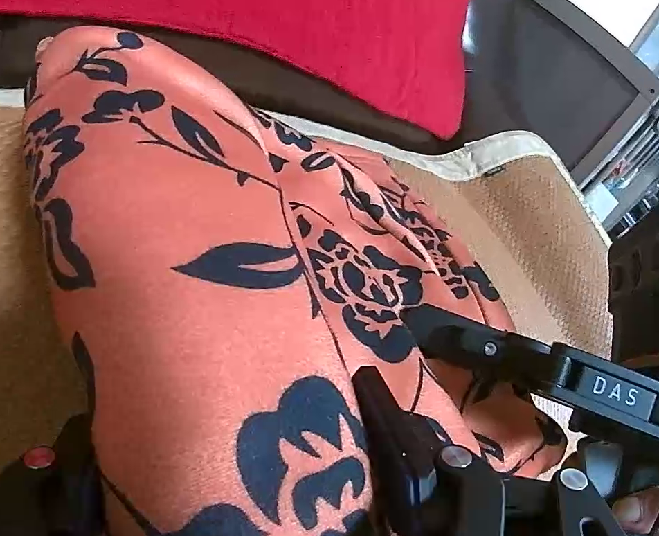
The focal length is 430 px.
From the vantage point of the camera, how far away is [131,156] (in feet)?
0.327

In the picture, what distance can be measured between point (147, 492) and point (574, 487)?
0.087 m

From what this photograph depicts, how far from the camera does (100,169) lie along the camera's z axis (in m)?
0.096

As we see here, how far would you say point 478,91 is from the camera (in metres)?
0.744

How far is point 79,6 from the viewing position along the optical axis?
0.937ft

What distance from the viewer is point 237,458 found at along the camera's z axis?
0.070 meters

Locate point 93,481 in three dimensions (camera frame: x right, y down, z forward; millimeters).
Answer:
(-45, 43, 67)

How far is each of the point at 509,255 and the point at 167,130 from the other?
0.550 metres

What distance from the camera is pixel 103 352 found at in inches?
3.11

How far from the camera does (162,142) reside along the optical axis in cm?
10.6

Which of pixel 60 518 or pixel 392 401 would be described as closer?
pixel 60 518

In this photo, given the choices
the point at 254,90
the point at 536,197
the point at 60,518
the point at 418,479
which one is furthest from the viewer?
the point at 536,197

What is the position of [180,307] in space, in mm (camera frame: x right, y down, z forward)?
(-30, 8, 82)

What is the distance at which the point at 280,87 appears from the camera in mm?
454

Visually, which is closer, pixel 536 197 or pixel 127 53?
pixel 127 53

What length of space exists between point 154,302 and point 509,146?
713 millimetres

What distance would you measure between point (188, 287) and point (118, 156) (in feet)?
0.148

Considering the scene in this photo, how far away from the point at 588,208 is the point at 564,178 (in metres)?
0.071

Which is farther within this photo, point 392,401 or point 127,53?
point 127,53

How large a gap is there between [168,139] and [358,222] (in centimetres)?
13.5

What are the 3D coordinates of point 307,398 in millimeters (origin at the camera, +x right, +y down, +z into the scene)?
(-4, 27, 85)

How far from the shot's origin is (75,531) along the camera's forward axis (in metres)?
0.055

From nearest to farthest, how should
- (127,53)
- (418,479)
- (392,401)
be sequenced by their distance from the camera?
1. (418,479)
2. (392,401)
3. (127,53)
